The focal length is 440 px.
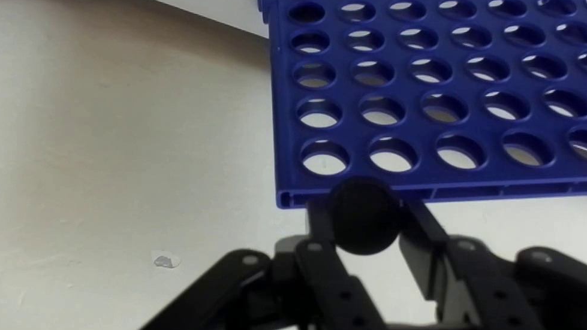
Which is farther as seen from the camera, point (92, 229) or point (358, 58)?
point (92, 229)

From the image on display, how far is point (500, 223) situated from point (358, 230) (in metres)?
0.40

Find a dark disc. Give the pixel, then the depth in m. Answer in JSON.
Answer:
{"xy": [362, 215], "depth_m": 0.171}

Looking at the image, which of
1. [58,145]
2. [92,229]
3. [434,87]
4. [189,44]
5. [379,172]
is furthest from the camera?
[189,44]

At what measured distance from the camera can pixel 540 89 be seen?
243 mm

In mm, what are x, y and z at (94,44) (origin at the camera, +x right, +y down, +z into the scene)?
(-175, -106, 387)

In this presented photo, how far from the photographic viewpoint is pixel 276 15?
0.28 m

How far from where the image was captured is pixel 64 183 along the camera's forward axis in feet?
1.00

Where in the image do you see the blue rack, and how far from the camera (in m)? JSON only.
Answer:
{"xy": [467, 87], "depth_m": 0.244}

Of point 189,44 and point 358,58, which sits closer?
point 358,58

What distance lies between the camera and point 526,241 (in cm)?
51.0

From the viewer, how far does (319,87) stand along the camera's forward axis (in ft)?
0.80

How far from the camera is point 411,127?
8.91 inches

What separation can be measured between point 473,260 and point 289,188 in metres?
0.10

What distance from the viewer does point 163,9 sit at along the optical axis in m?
0.44

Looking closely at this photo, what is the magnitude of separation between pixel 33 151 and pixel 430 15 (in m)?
0.29

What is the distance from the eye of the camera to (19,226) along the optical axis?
10.94 inches

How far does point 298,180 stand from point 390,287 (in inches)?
8.82

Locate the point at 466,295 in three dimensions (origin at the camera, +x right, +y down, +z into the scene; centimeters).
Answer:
(4.0, 3.0, 10.1)
